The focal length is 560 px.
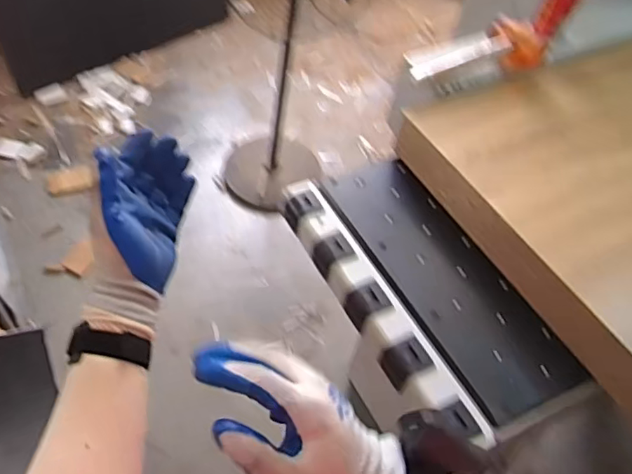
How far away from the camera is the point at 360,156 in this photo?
2453 millimetres

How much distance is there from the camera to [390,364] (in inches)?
35.45

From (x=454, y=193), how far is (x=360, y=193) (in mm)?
163

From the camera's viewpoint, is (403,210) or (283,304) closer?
(403,210)

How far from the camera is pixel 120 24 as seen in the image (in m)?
2.61

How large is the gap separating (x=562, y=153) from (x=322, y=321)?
3.334 ft

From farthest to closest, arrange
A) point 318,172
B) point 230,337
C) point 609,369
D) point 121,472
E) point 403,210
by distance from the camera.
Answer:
point 318,172 > point 230,337 > point 403,210 > point 609,369 > point 121,472

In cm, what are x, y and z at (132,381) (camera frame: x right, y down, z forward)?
(-15.6, 12.1, 45.5)

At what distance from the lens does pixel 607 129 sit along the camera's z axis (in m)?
1.16

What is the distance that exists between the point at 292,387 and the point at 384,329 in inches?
20.71

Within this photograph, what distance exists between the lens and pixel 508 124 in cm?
111.5

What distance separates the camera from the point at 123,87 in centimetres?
256.8

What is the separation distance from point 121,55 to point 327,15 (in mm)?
1371

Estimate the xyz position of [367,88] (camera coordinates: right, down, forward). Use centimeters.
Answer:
(23.7, -72.1, 275.5)

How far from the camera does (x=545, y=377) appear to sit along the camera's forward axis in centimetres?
88.6

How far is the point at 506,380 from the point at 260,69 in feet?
7.10

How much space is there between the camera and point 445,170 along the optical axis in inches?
40.27

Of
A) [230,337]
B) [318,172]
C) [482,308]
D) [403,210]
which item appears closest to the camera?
[482,308]

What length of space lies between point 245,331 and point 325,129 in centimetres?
106.4

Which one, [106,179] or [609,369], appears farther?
[609,369]

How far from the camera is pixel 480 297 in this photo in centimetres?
96.3

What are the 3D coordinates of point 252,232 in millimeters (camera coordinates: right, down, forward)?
(-252, -19, 2147)

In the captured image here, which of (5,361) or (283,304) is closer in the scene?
(5,361)
